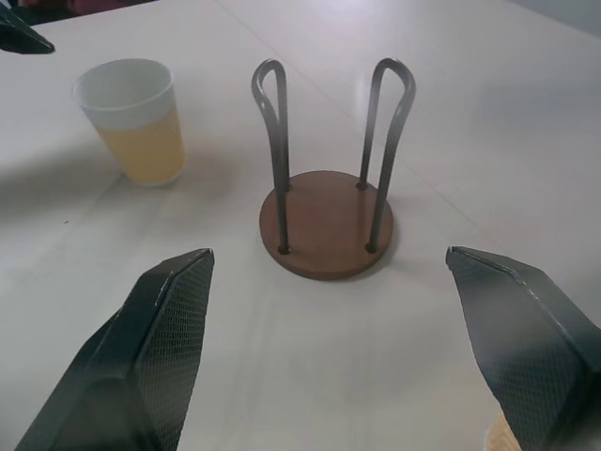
- Give me the range from the camera to the spot at pixel (115, 343). Tell me briefly.
- Close to 6.2 cm.
- Depth reading at the spot at pixel (249, 43)? Tell me briefly.
- Estimated at 49.3 cm.
- Report the depth value at the spot at pixel (304, 164). Tell me briefly.
- Roughly 34.2 cm from the viewpoint.
- Please tell me the depth of the spot at pixel (519, 381) as seen from the camera. Tell me briefly.
- About 7.1 cm from the camera.
- If you measured straight from the spot at pixel (304, 164) to the spot at pixel (189, 197) with a ruler, what would you get? Tell me briefly.
- Around 10.7 cm, point to point.
- From the camera, how far is the spot at pixel (577, 322)? Tell me briefly.
- Around 6.4 cm.
